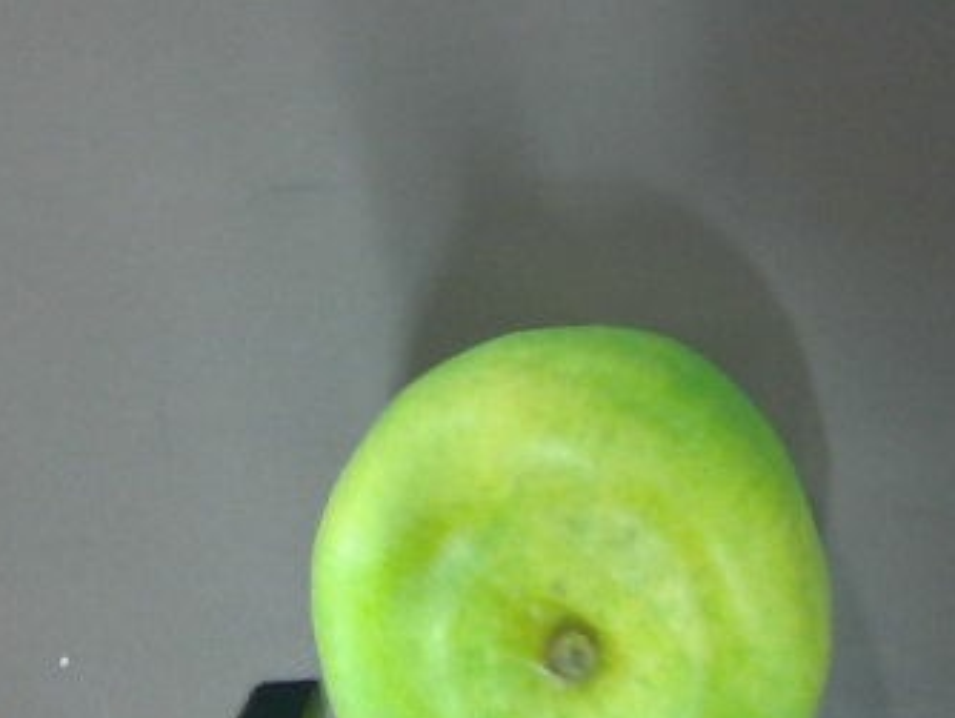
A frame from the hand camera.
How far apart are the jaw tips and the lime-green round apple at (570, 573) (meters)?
Approx. 0.034 m

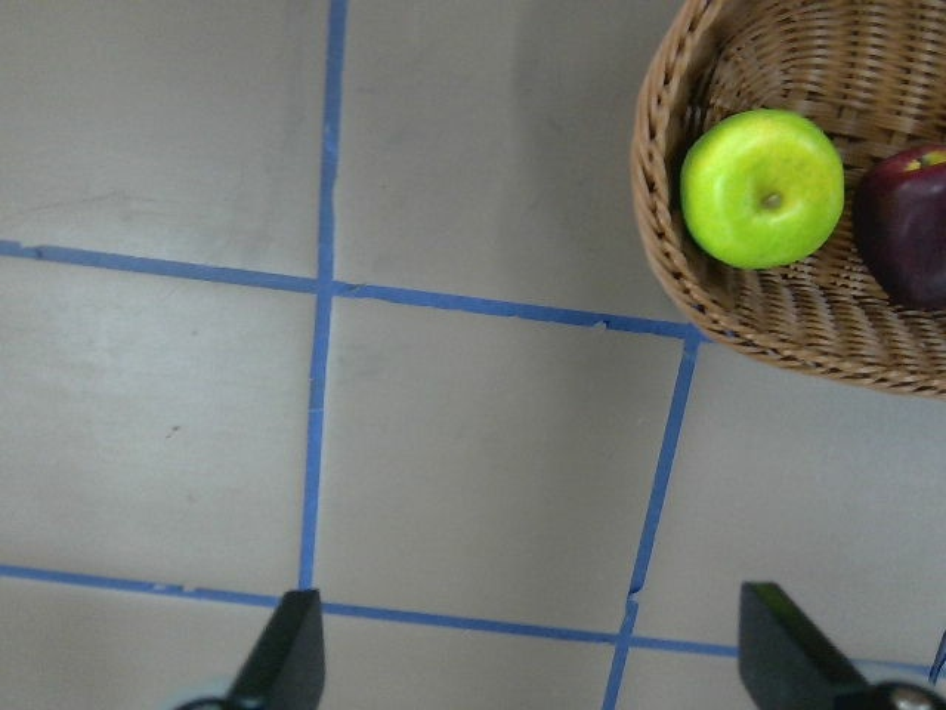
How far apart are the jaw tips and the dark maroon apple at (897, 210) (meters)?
Approx. 0.312 m

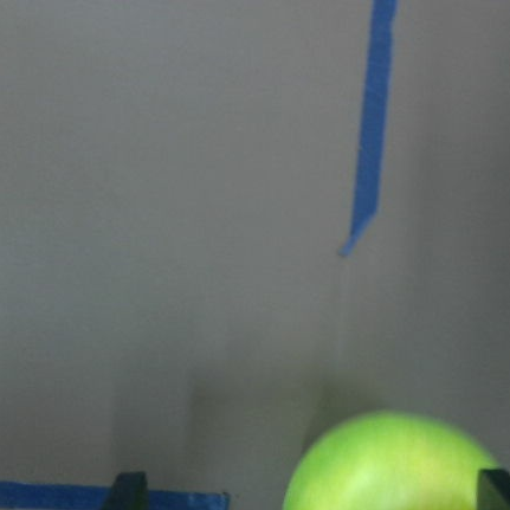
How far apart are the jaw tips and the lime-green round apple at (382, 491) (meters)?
Approx. 0.053 m

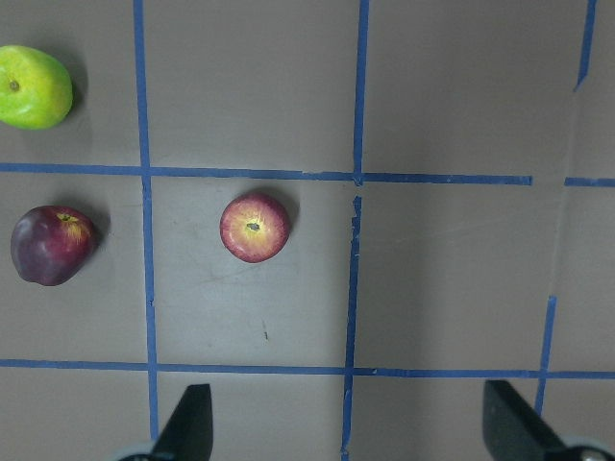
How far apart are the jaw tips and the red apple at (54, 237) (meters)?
Approx. 0.399 m

